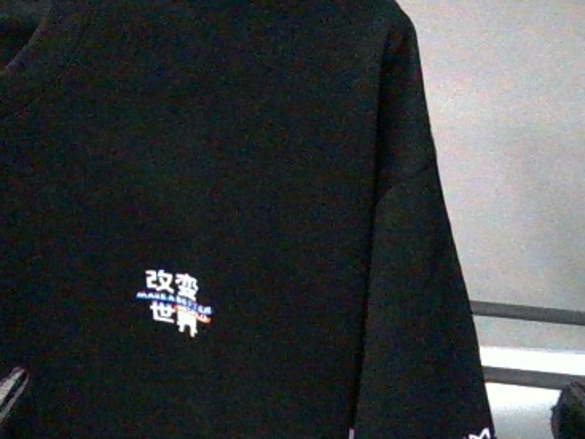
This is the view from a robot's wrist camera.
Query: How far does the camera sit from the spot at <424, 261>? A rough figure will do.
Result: 34 centimeters
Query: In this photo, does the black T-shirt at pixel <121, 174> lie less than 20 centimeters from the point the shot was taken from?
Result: no
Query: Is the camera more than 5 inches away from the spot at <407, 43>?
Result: yes
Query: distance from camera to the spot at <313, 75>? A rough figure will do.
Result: 30 centimeters
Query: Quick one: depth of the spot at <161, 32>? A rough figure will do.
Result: 27 centimeters
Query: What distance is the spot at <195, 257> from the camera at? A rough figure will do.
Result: 32 centimeters
